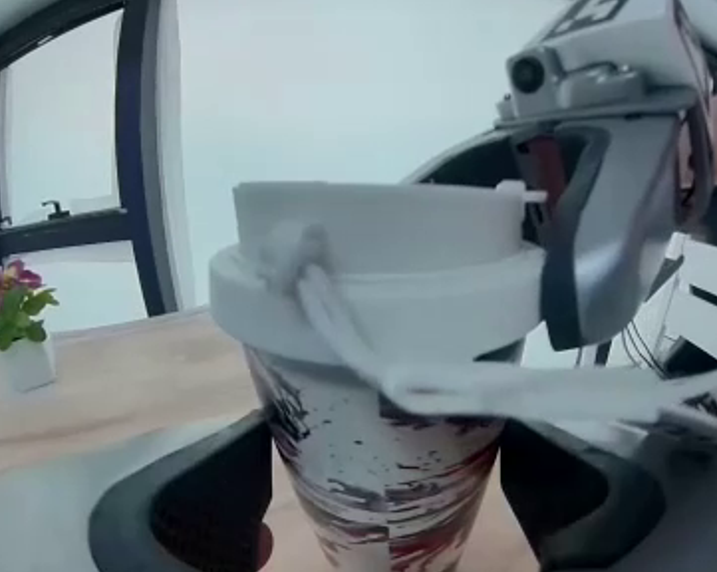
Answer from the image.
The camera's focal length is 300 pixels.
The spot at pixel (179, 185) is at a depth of 88.4 centimeters.
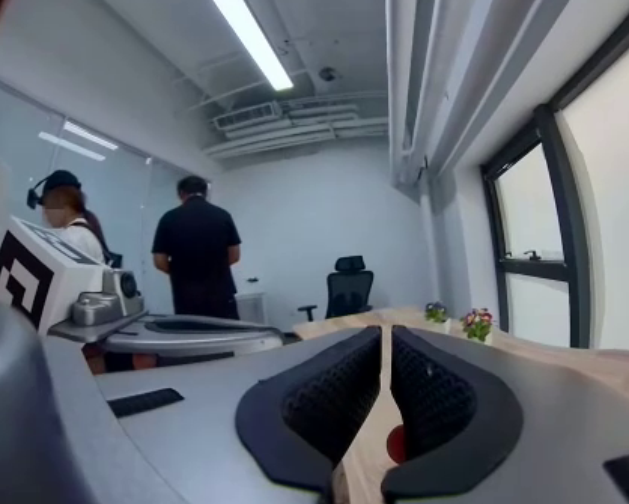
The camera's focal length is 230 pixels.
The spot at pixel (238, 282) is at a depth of 354.9 centimeters.
